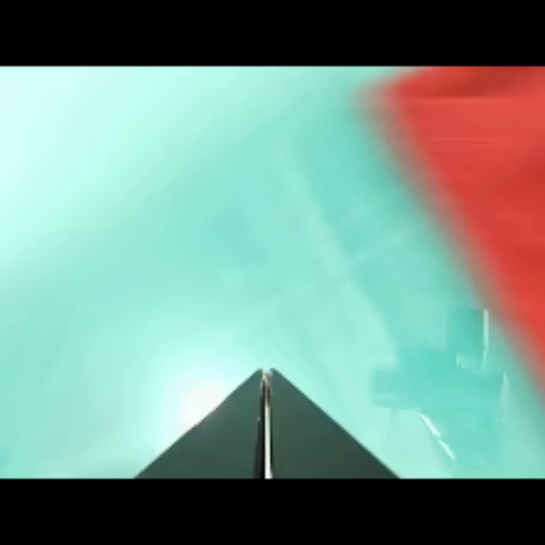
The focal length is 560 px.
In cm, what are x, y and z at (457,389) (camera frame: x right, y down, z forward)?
(11.2, 7.1, 34.4)

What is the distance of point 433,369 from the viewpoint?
35.0 cm

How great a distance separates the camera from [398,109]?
376 mm

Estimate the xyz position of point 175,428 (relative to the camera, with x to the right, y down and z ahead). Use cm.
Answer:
(-6.9, 11.0, 39.0)

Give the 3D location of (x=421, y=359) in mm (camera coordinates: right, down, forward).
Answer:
(92, 54, 352)

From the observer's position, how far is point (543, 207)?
347 millimetres

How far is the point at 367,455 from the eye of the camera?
0.373ft

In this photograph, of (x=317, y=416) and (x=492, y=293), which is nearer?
(x=317, y=416)

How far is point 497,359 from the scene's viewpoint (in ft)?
1.12

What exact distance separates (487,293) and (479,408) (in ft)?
0.23

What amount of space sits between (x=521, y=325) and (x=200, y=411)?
0.21m

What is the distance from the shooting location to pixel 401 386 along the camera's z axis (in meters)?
0.35

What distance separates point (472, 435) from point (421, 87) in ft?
0.72

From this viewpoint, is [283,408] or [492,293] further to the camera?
[492,293]

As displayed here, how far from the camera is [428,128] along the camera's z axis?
371mm

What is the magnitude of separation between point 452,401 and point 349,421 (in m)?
0.06

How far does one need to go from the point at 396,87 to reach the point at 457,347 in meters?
0.17

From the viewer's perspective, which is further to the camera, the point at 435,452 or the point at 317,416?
the point at 435,452

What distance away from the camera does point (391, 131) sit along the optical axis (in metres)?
0.38

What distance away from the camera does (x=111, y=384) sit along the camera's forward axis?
409 mm

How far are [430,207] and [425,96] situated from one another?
2.83 inches
